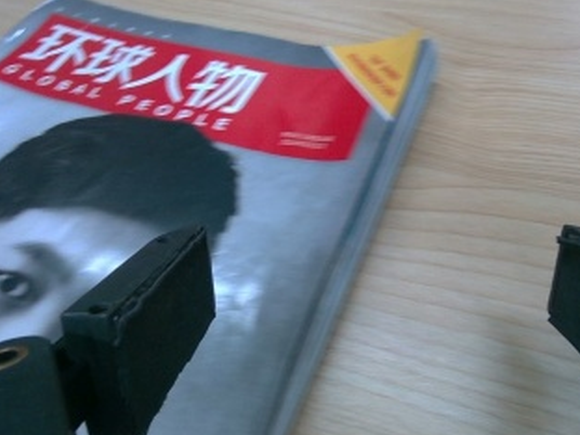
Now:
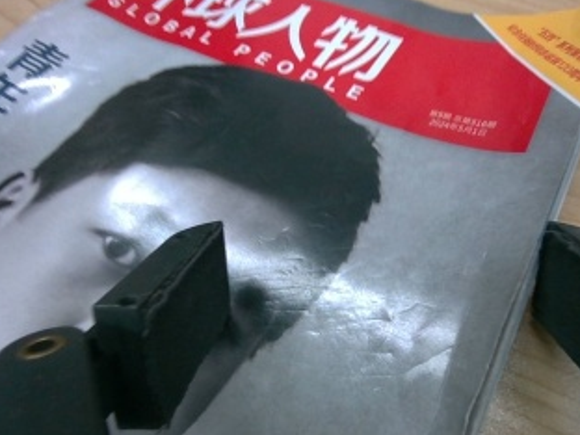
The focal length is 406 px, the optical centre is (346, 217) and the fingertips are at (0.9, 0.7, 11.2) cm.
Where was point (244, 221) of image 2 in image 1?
[123, 245]
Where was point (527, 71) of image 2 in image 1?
[357, 92]
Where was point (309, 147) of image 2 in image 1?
[182, 177]
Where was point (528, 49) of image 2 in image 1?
[360, 73]
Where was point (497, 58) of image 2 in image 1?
[337, 83]
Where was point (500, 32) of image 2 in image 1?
[344, 60]
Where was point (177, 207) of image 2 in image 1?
[65, 241]
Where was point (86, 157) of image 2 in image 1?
out of view
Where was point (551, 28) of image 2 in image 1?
[378, 55]
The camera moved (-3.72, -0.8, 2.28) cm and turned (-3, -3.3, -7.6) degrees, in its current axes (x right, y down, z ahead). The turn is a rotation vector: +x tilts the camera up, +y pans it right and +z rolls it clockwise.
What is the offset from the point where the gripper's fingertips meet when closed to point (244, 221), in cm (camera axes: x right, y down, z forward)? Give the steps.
Same point in image 1: (123, 245)
Lens distortion: small
Corrected for the turn = (123, 245) rotated by (3, 3.3, 7.6) degrees = (152, 196)
Disparity in x = 152 − 244 = -92 px
Pixels from centre = 152 − 346 = -194 px
Depth = (focal length × move right − pixels from centre × move ahead) / disparity = (406 × (-3.72) − (-194) × 2.28) / (-92) = (-1510.32 − (-442.32)) / (-92) = -1068 / (-92) = 11.6 cm
Right of the camera = (x − centre x) × depth / focal length = (244 − 346) × 11.6 / 406 = -2.9 cm
Down from the camera = (y − centre y) × depth / focal length = (221 − 217) × 11.6 / 406 = 0.1 cm
Offset = (right, down, depth) − fingertips = (-2.9, 0.1, 11.6) − (0.9, 0.7, 11.2) = (-3.8, -0.6, 0.4) cm
Would the fingertips close on that exact spot? maybe
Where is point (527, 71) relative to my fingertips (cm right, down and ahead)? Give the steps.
Same point in image 1: (357, 92)
Lens distortion: small
Corrected for the turn = (357, 92) rotated by (3, 3.3, 7.6) degrees = (399, 72)
Disparity in x = 399 − 527 = -128 px
Pixels from centre = 399 − 346 = 53 px
Depth = (focal length × move right − pixels from centre × move ahead) / disparity = (406 × (-3.72) − 53 × 2.28) / (-128) = (-1510.32 − 120.84) / (-128) = -1631.16 / (-128) = 12.7 cm
Right of the camera = (x − centre x) × depth / focal length = (527 − 346) × 12.7 / 406 = 5.7 cm
Down from the camera = (y − centre y) × depth / focal length = (71 − 217) × 12.7 / 406 = -4.6 cm
Offset = (right, down, depth) − fingertips = (5.7, -4.6, 12.7) − (0.9, 0.7, 11.2) = (4.8, -5.3, 1.5) cm
Would the fingertips close on that exact spot? no
